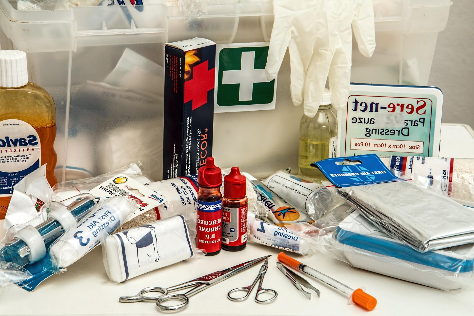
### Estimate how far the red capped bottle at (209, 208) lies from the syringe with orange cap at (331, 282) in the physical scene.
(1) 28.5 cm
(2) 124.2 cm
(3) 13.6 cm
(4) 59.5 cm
(3) 13.6 cm

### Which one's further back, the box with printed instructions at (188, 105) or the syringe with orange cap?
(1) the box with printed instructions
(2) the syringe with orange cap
(1) the box with printed instructions

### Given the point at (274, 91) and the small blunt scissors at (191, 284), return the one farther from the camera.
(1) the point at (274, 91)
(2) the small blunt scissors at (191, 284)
(1) the point at (274, 91)

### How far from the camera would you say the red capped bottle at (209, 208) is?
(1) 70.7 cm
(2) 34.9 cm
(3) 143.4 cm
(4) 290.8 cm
(1) 70.7 cm

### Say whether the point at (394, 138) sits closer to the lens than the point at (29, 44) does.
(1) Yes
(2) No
(2) No

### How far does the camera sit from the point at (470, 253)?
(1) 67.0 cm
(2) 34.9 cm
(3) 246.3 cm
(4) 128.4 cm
(1) 67.0 cm

